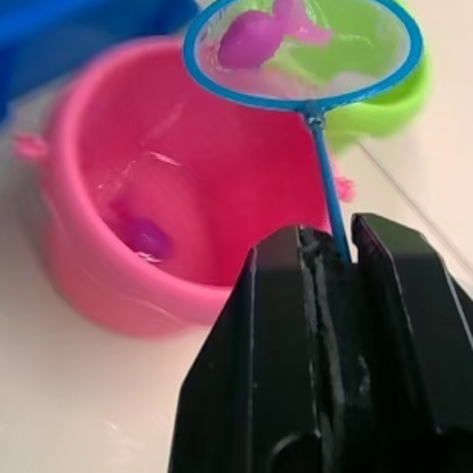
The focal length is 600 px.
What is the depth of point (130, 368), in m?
0.258
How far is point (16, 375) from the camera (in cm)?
23.8
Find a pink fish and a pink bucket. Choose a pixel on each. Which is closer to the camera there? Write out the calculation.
Pink fish: at (254, 37), depth ≈ 19.9 cm
Pink bucket: at (176, 146), depth ≈ 28.7 cm
Compare the depths: 19.9 < 28.7
Closer: pink fish
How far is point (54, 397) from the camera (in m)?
0.241
